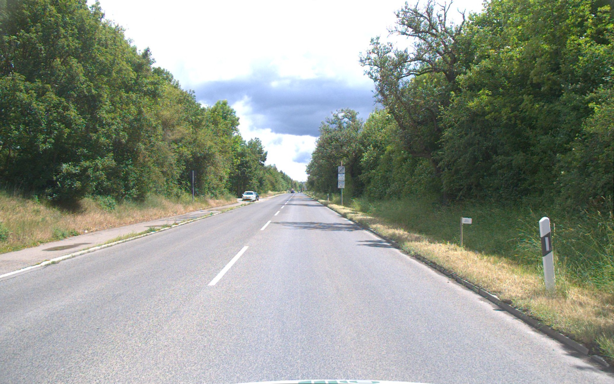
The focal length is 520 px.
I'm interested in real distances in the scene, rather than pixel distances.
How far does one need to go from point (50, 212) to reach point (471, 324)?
1805cm

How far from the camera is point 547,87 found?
1521 centimetres

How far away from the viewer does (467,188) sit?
20.6 metres

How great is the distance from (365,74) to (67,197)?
14321 millimetres

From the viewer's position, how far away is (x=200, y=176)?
51640mm

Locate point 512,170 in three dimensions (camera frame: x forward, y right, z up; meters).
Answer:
(17.79, 6.92, 0.62)

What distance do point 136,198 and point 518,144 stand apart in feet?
71.9

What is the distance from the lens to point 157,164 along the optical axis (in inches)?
1248

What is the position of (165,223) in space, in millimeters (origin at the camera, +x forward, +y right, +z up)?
(25727, -7289, -1639)

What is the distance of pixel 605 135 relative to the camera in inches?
438

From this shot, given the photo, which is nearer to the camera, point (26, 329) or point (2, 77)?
point (26, 329)

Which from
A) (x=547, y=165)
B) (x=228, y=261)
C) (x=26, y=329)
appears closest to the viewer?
(x=26, y=329)

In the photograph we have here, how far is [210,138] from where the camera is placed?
5143 centimetres

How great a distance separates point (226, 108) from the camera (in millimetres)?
62175

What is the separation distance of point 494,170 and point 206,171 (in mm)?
35676

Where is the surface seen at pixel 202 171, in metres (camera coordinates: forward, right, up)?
(49.86, -10.57, 1.63)

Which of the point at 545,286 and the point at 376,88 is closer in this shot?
the point at 545,286

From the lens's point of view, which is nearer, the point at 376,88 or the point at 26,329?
the point at 26,329

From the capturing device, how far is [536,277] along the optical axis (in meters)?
8.65

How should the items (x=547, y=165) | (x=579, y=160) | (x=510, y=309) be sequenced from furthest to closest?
(x=547, y=165) > (x=579, y=160) > (x=510, y=309)

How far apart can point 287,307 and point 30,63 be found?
17767 millimetres

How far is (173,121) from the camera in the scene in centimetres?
3702

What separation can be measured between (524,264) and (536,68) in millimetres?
6251
